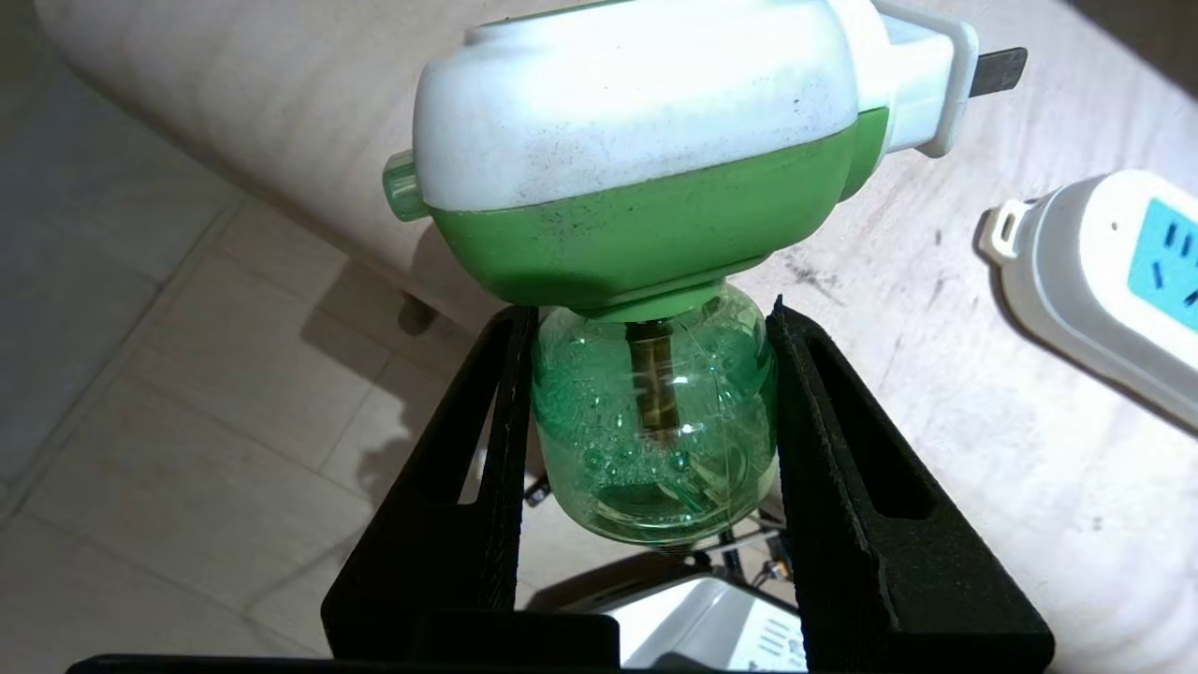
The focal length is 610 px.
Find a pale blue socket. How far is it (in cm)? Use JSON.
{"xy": [1162, 279], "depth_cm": 18.0}
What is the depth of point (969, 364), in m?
0.202
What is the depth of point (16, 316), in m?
0.831
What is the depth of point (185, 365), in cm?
86.1
